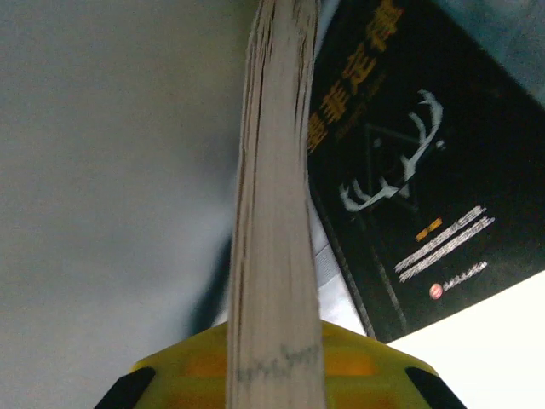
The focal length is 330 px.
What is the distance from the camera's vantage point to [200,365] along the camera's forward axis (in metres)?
0.070

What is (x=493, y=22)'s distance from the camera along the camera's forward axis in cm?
14.9

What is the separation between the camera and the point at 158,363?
65 mm

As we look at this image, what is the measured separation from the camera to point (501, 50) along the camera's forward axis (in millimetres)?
145

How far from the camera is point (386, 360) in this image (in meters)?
0.065

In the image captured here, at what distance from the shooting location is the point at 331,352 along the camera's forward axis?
0.070m

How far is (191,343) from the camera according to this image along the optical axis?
0.073 meters

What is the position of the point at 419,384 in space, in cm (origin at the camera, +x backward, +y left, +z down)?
(-5.7, -2.5, 3.1)

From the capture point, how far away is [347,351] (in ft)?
0.231

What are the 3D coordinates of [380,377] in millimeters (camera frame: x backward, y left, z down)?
(-60, -19, 31)

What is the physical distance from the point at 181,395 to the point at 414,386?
1.59 inches

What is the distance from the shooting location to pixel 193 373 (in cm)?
6.8

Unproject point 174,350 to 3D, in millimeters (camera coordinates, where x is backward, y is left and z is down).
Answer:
(-70, 21, 30)
